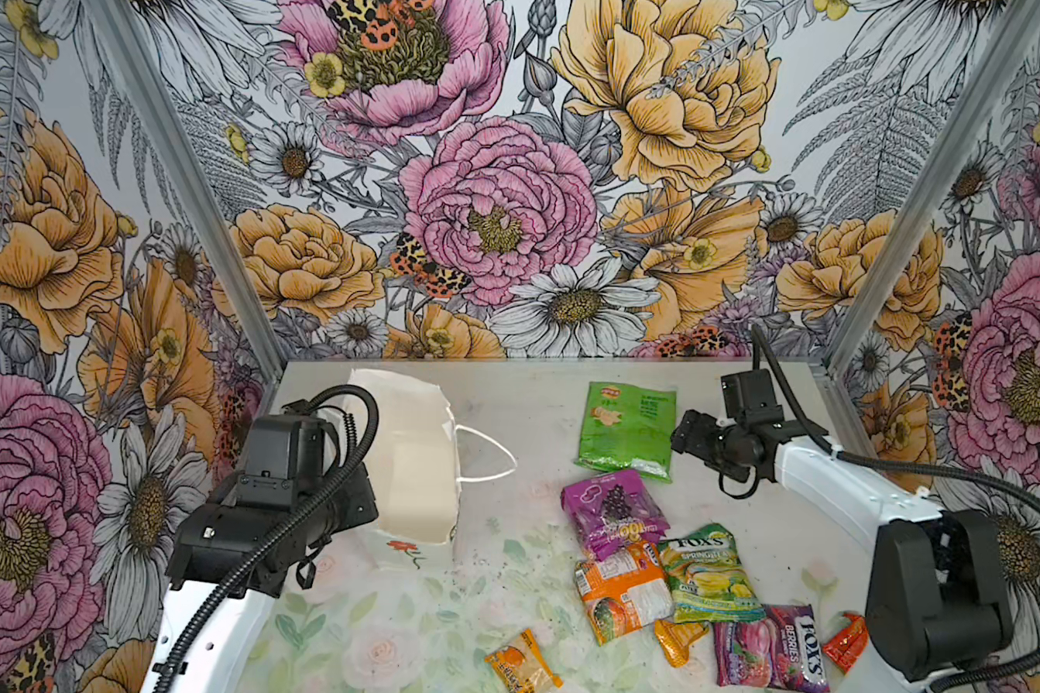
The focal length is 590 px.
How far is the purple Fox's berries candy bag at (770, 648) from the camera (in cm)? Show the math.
Actual span ≈ 10.8 cm
Opposite edges: (770, 608), (770, 687)
Apparent span = 687 - 608 = 79 px
Distance from the camera = focal length · actual span / apparent span = 590 · 10.8 / 79 = 80.7 cm
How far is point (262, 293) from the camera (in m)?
1.129
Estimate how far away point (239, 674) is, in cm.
44.0
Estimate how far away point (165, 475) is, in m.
0.899
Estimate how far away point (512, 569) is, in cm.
93.9
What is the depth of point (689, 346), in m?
1.258
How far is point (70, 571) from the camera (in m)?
0.712
